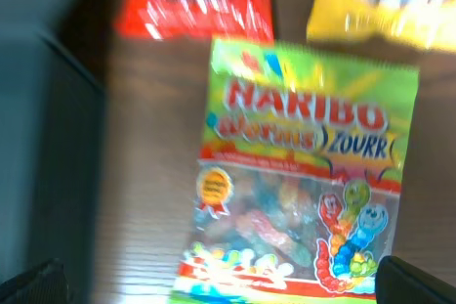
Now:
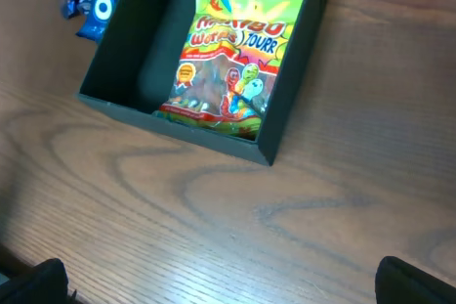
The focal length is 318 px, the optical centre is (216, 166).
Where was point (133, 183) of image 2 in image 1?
out of view
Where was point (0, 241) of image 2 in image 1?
out of view
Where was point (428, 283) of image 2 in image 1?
on the gripper
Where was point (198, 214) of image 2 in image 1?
out of view
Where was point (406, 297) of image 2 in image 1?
on the gripper
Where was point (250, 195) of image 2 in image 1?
out of view
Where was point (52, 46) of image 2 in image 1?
out of view
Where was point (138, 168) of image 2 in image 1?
out of view
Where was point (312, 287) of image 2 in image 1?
out of view
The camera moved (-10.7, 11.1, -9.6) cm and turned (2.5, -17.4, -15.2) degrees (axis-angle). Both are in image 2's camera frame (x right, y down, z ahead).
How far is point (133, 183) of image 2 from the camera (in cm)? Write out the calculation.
In image 1: out of view, so can't triangulate
Depth ≈ 37.1 cm
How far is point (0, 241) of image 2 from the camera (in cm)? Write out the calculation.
In image 1: out of view, so can't triangulate
Depth ≈ 41.0 cm
